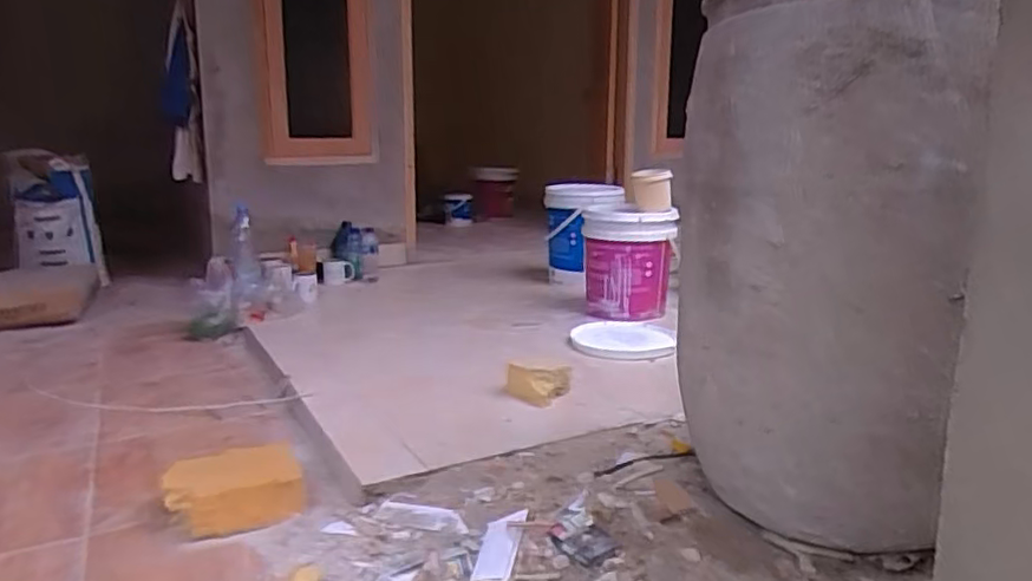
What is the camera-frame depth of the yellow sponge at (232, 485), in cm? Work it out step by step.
Edge pixels: (163, 505), (303, 474)
Actual size across the line of sight: about 23.9 cm
Size in pixels = sqrt((303 - 163)^2 + (505 - 474)^2) = 143 px
Focal length: about 720 px
Distance = focal length * actual size / size in pixels = 720 * 23.9 / 143 = 120.3 cm
